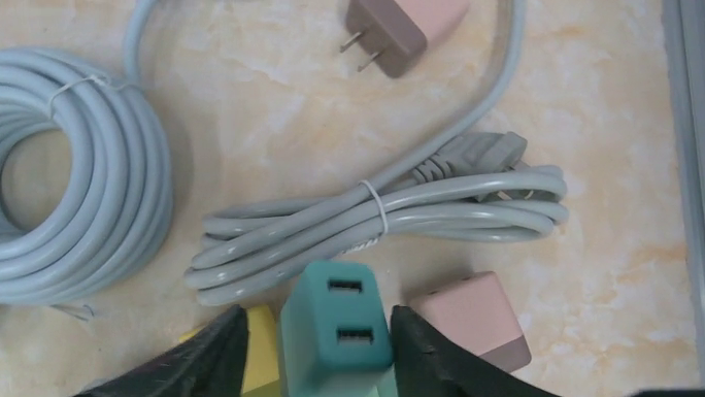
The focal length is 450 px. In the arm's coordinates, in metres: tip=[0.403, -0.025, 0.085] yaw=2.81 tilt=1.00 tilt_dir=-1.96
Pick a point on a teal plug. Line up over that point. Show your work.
Teal plug: at (335, 344)
Going straight down, the gripper lands at: (322, 310)
Error right in the picture ≈ 0.002 m
Error up in the picture ≈ -0.009 m
Picture right, in the arm's axes = (cos(yaw), sin(yaw)) = (cos(2.81), sin(2.81)) = (-0.946, 0.326)
Picture up, in the arm's axes = (-sin(yaw), cos(yaw)) = (-0.326, -0.946)
Move = error right × picture right + error up × picture up = 0.002 × (-0.946, 0.326) + (-0.009) × (-0.326, -0.946) = (0.001, 0.009) m
Goal = tip + move = (0.403, -0.025) + (0.001, 0.009) = (0.404, -0.016) m
Length of the move = √(0.001² + 0.009²) = 0.009 m
Lined up before moving (within 0.02 m)? 0.009 < 0.02, so yes
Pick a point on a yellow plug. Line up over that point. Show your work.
Yellow plug: at (259, 396)
Going straight down, the gripper lands at: (322, 310)
Error right in the picture ≈ -0.022 m
Error up in the picture ≈ -0.036 m
Picture right, in the arm's axes = (cos(yaw), sin(yaw)) = (cos(2.81), sin(2.81)) = (-0.946, 0.326)
Picture up, in the arm's axes = (-sin(yaw), cos(yaw)) = (-0.326, -0.946)
Move = error right × picture right + error up × picture up = -0.022 × (-0.946, 0.326) + (-0.036) × (-0.326, -0.946) = (0.033, 0.027) m
Goal = tip + move = (0.403, -0.025) + (0.033, 0.027) = (0.436, 0.002) m
Length of the move = √(0.033² + 0.027²) = 0.043 m
Lined up before moving (within 0.02 m)? 0.043 ≥ 0.02, so no
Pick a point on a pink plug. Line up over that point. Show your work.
Pink plug: at (466, 308)
Going straight down, the gripper lands at: (322, 310)
Error right in the picture ≈ 0.069 m
Error up in the picture ≈ 0.000 m
Picture right, in the arm's axes = (cos(yaw), sin(yaw)) = (cos(2.81), sin(2.81)) = (-0.946, 0.326)
Picture up, in the arm's axes = (-sin(yaw), cos(yaw)) = (-0.326, -0.946)
Move = error right × picture right + error up × picture up = 0.069 × (-0.946, 0.326) + 0.000 × (-0.326, -0.946) = (-0.065, 0.022) m
Goal = tip + move = (0.403, -0.025) + (-0.065, 0.022) = (0.338, -0.003) m
Length of the move = √((-0.065)² + 0.022²) = 0.069 m
Lined up before moving (within 0.02 m)? 0.069 ≥ 0.02, so no
